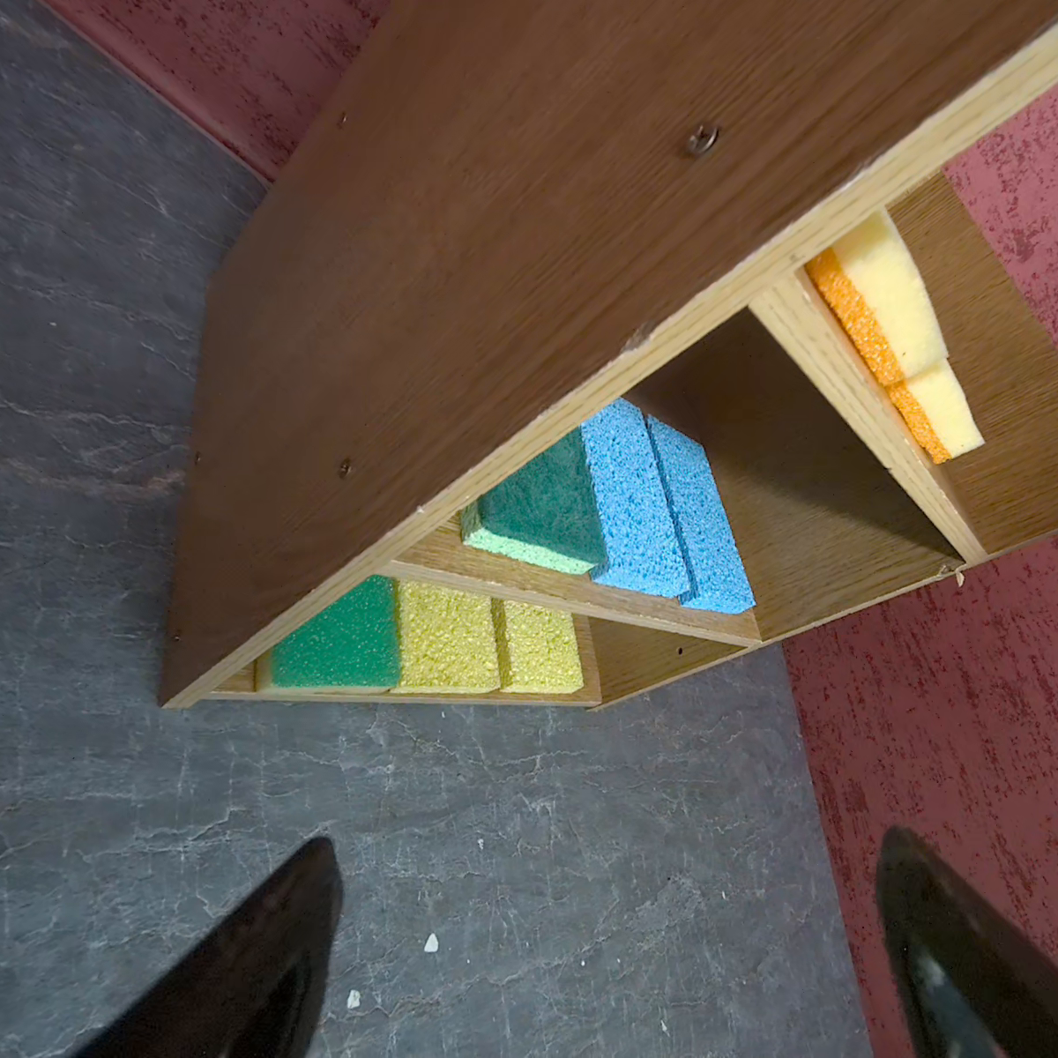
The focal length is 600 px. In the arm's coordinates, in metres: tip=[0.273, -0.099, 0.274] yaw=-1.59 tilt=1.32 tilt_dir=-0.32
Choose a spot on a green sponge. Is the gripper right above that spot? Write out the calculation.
Green sponge: pixel (530, 519)
Going straight down, the gripper lands at: (65, 998)
Error right in the picture ≈ 0.041 m
Error up in the picture ≈ 0.139 m
Picture right, in the arm's axes = (cos(yaw), sin(yaw)) = (cos(-1.59), sin(-1.59)) = (-0.019, -1.000)
Picture up, in the arm's axes = (-sin(yaw), cos(yaw)) = (1.000, -0.019)
Move = error right × picture right + error up × picture up = 0.041 × (-0.019, -1.000) + 0.139 × (1.000, -0.019) = (0.138, -0.044) m
New position = tip + move = (0.273, -0.099) + (0.138, -0.044) = (0.411, -0.143) m
Distance to move = √(0.138² + (-0.044)²) = 0.145 m
Lined up (within 0.02 m)? 0.145 ≥ 0.02, so no
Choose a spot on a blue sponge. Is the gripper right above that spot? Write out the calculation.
Blue sponge: pixel (642, 541)
Going straight down, the gripper lands at: (65, 998)
Error right in the picture ≈ 0.125 m
Error up in the picture ≈ 0.182 m
Picture right, in the arm's axes = (cos(yaw), sin(yaw)) = (cos(-1.59), sin(-1.59)) = (-0.019, -1.000)
Picture up, in the arm's axes = (-sin(yaw), cos(yaw)) = (1.000, -0.019)
Move = error right × picture right + error up × picture up = 0.125 × (-0.019, -1.000) + 0.182 × (1.000, -0.019) = (0.180, -0.128) m
New position = tip + move = (0.273, -0.099) + (0.180, -0.128) = (0.453, -0.227) m
Distance to move = √(0.180² + (-0.128)²) = 0.221 m
Lined up (within 0.02 m)? 0.221 ≥ 0.02, so no
